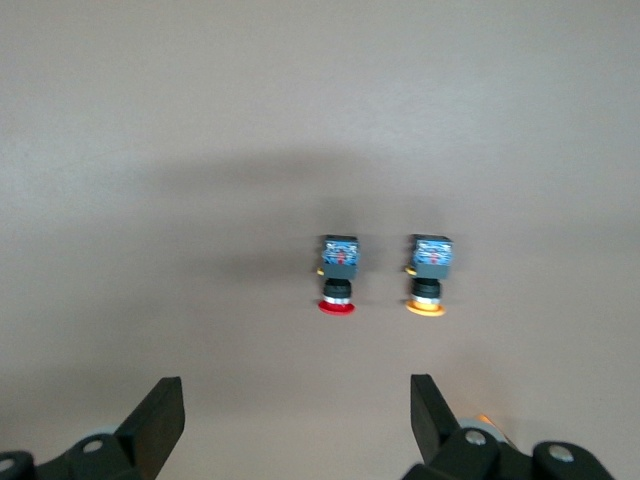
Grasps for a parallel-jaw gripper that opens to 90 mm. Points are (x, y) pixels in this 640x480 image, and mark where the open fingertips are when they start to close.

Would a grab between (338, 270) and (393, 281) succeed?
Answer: No

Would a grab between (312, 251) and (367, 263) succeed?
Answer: Yes

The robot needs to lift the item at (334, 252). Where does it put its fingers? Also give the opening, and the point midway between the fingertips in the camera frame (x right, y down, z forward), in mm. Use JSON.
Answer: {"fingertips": [[312, 251], [367, 258]], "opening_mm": 56, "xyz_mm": [18, 13, 397]}

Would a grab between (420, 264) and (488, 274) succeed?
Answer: No

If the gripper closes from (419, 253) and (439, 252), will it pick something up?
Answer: No

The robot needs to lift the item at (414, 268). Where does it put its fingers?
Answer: [[395, 269], [452, 273]]

